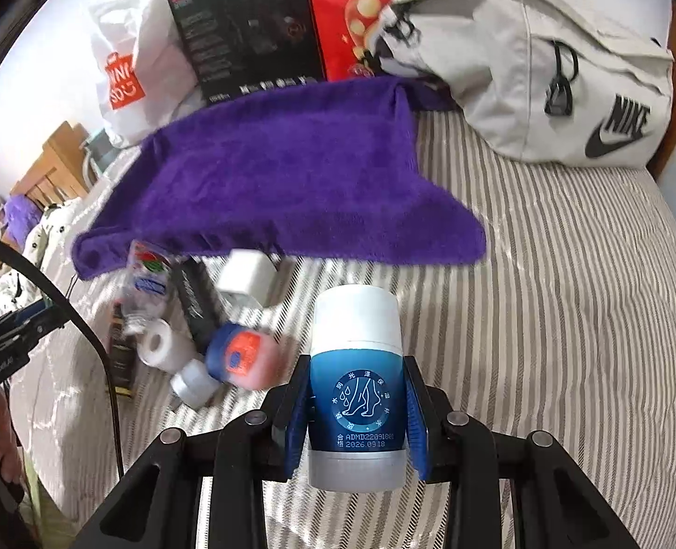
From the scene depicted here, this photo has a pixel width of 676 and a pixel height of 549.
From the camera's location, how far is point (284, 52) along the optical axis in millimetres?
300

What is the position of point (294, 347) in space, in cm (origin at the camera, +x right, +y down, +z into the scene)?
(-2.6, 4.2, 16.1)

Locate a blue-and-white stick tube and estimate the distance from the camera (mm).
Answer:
(355, 393), 84 mm

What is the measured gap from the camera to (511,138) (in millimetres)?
196

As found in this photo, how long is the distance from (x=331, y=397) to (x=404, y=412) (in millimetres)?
26

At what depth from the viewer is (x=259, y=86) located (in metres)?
0.353

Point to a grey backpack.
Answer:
(560, 71)

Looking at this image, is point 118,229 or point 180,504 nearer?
point 180,504

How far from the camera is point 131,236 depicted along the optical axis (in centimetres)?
19.5

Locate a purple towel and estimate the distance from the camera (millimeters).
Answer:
[276,178], 237 millimeters

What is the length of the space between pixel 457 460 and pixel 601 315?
0.167 m

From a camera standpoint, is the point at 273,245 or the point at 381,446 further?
the point at 273,245

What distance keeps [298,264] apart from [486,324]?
0.409 feet

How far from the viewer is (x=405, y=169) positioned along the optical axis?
17.6 cm

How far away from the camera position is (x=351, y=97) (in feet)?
0.890

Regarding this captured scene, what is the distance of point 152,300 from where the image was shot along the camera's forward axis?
174 millimetres

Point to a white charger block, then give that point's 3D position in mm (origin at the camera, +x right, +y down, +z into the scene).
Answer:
[248, 277], at (-53, 1, 164)

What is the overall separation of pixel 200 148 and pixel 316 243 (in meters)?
0.247

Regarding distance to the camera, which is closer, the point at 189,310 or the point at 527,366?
the point at 527,366

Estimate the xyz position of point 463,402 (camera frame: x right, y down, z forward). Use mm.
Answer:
(65, 66, 128)

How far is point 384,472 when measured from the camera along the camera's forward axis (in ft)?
0.241
